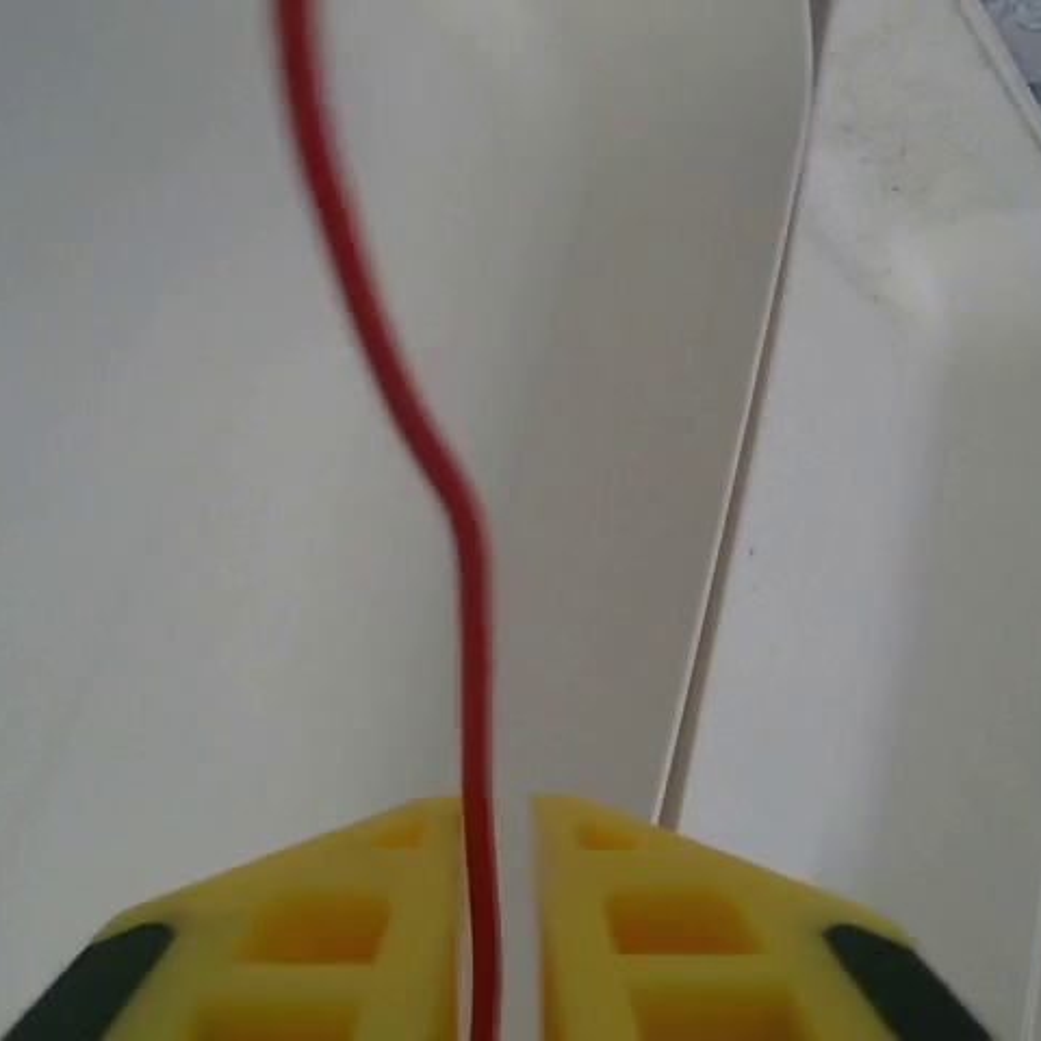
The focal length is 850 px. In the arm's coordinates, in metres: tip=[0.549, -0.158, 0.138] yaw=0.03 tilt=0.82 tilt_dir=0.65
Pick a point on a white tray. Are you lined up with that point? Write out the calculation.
White tray: pixel (42, 437)
Going straight down, the gripper lands at: (147, 688)
Gap right in the image ≈ -0.019 m
Gap up in the image ≈ 0.052 m
Image right, in the arm's axes = (cos(yaw), sin(yaw)) = (cos(0.03), sin(0.03)) = (1.000, 0.030)
Image up, in the arm's axes = (-sin(yaw), cos(yaw)) = (-0.030, 1.000)
Move = gap right × image right + gap up × image up = -0.019 × (1.000, 0.030) + 0.052 × (-0.030, 1.000) = (-0.021, 0.051) m
New position = tip + move = (0.549, -0.158) + (-0.021, 0.051) = (0.528, -0.107) m
Length of the move = √((-0.021)² + 0.051²) = 0.055 m
Lined up (within 0.02 m)? 0.055 ≥ 0.02, so no
